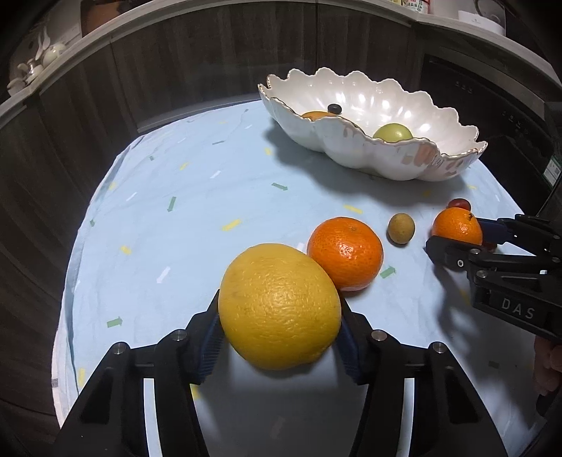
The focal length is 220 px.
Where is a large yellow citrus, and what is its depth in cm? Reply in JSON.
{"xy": [279, 306], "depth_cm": 7.4}
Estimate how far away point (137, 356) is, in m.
0.064
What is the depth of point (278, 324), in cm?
7.2
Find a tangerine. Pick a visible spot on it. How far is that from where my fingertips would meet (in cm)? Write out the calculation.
Where the fingertips would meet: at (278, 295), depth ≈ 13.1 cm
Tangerine: at (346, 253), depth ≈ 10.4 cm
Forward = object depth − fingertip depth = 10.4 − 13.1 = -2.7 cm
Right of the fingertips ≈ 3.4 cm
Down from the fingertips ≈ -2.8 cm
Total distance = √(forward² + right² + down²) = √((-2.7)² + 3.4² + (-2.8)²) = 5.2 cm
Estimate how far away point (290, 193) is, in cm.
18.1
